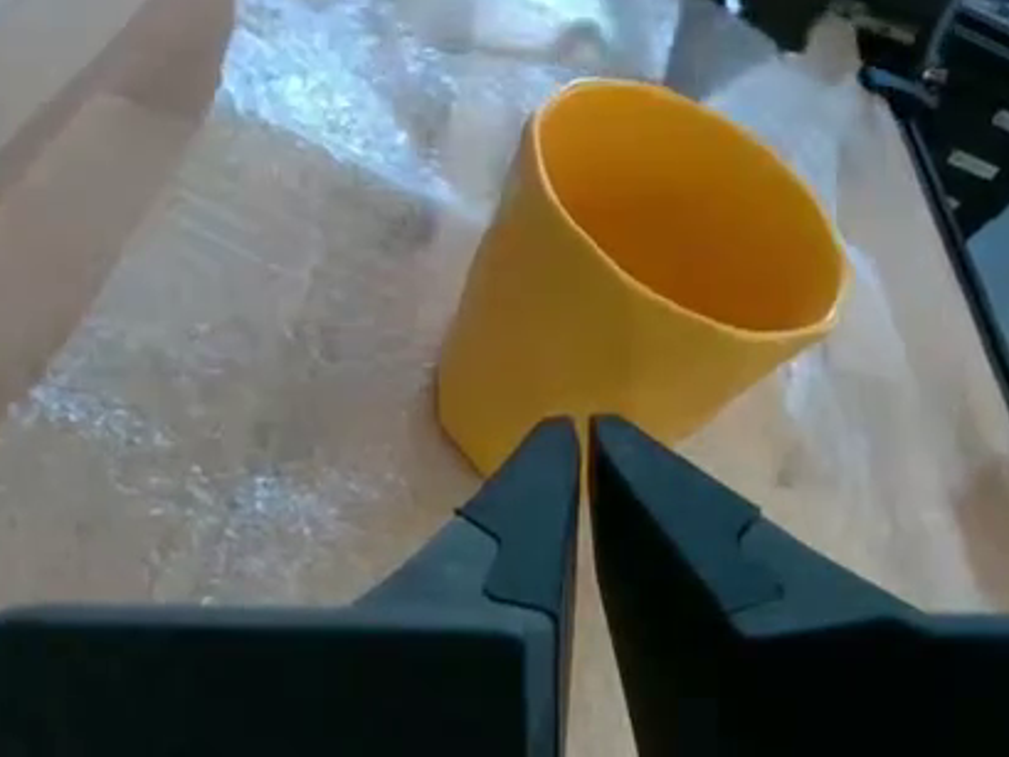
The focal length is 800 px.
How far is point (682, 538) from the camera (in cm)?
6.9
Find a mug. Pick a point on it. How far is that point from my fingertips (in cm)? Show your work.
Where the fingertips would meet: pixel (562, 460), depth ≈ 11.0 cm
Mug: pixel (642, 292), depth ≈ 16.4 cm
Forward = object depth − fingertip depth = 16.4 − 11.0 = 5.4 cm
Right of the fingertips ≈ 2.2 cm
Down from the fingertips ≈ -2.5 cm
Total distance = √(forward² + right² + down²) = √(5.4² + 2.2² + (-2.5)²) = 6.3 cm
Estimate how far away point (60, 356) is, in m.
0.21
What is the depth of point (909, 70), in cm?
39.4
